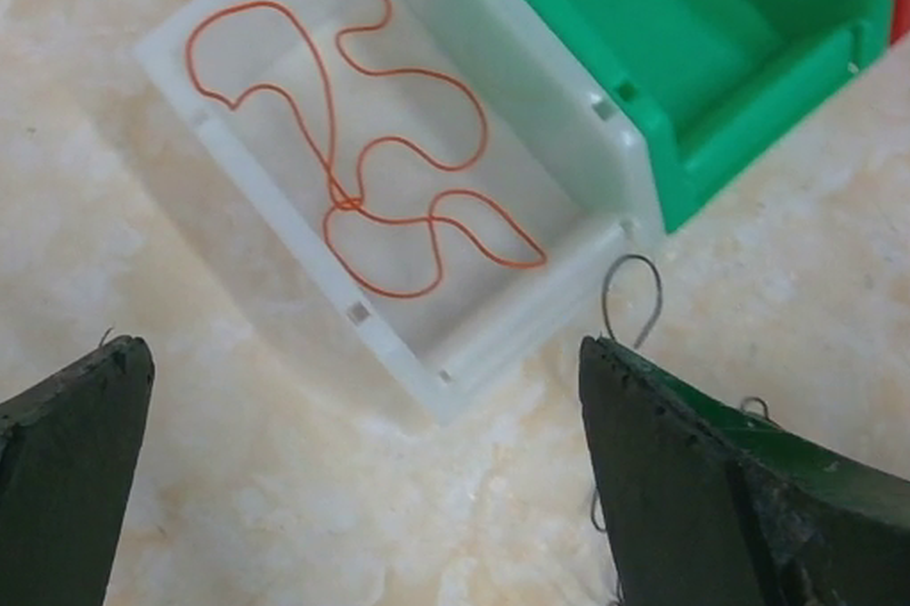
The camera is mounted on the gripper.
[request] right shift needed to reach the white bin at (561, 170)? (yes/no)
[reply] Yes.
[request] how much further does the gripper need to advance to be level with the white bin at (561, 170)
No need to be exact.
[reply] The approach depth from the fingertips to the white bin at (561, 170) is about 6 inches.
